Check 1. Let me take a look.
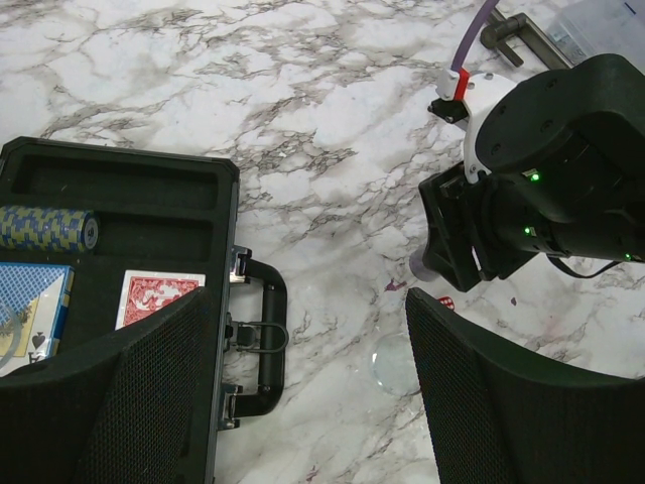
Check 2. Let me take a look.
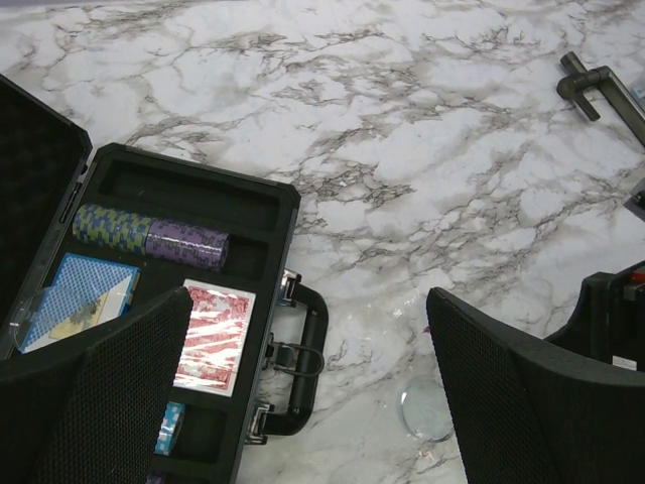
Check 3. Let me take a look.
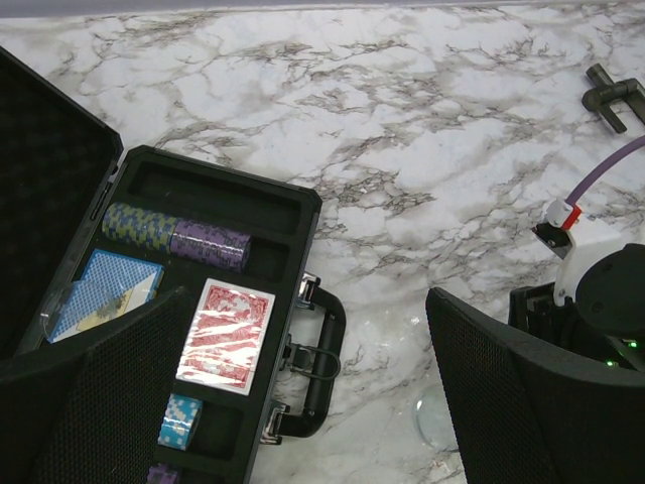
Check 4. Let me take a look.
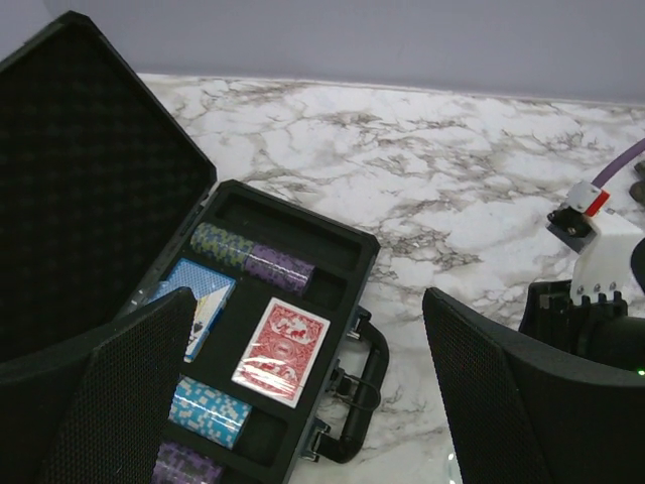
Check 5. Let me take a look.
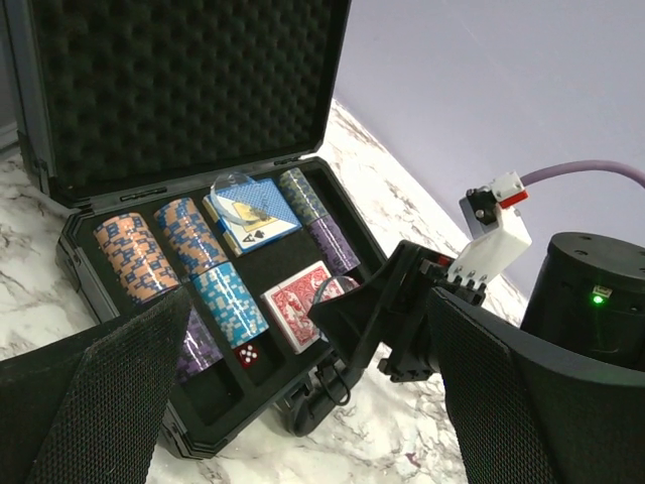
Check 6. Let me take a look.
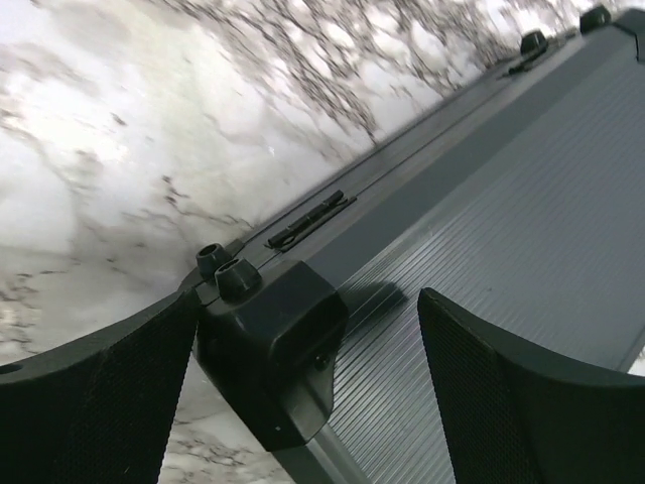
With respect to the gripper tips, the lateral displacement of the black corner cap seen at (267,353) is 0.01 m left.
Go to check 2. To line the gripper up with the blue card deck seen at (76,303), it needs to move 0.20 m left.
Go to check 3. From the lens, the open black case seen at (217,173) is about 0.41 m away.
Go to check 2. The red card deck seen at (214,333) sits 0.22 m from the gripper's fingertips.
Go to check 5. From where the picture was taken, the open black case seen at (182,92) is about 0.35 m away.
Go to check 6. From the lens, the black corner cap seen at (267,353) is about 0.12 m away.
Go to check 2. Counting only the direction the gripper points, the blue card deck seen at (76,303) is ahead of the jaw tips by 0.09 m.
